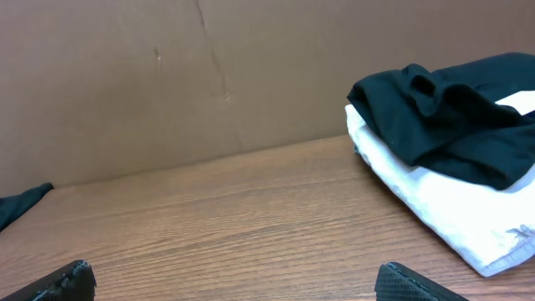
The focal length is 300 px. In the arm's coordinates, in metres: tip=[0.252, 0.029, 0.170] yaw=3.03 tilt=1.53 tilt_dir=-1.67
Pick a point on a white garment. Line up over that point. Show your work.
White garment: at (480, 217)
Where the gripper would land: below the image
Gap right in the image ~ 0.192 m
Gap up in the image ~ 0.152 m
Image right, in the arm's axes = (cos(yaw), sin(yaw)) = (cos(3.03), sin(3.03)) = (-0.994, 0.111)
Image up, in the arm's axes = (-sin(yaw), cos(yaw)) = (-0.111, -0.994)
Move = gap right * image right + gap up * image up = 0.192 * (-0.994, 0.111) + 0.152 * (-0.111, -0.994) = (-0.208, -0.130) m
Target = tip + move = (0.252, 0.029) + (-0.208, -0.130) = (0.044, -0.101) m
Length of the move = sqrt((-0.208)**2 + (-0.130)**2) = 0.245 m
Lined up before the move (within 0.02 m)? 0.245 >= 0.02, so no
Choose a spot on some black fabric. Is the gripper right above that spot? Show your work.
Black fabric: at (459, 135)
Where the gripper would land: below the image
Gap right in the image ~ 0.211 m
Gap up in the image ~ 0.218 m
Image right, in the arm's axes = (cos(yaw), sin(yaw)) = (cos(3.03), sin(3.03)) = (-0.994, 0.111)
Image up, in the arm's axes = (-sin(yaw), cos(yaw)) = (-0.111, -0.994)
Move = gap right * image right + gap up * image up = 0.211 * (-0.994, 0.111) + 0.218 * (-0.111, -0.994) = (-0.234, -0.193) m
Target = tip + move = (0.252, 0.029) + (-0.234, -0.193) = (0.018, -0.164) m
Length of the move = sqrt((-0.234)**2 + (-0.193)**2) = 0.303 m
Lined up (within 0.02 m)? 0.303 >= 0.02, so no
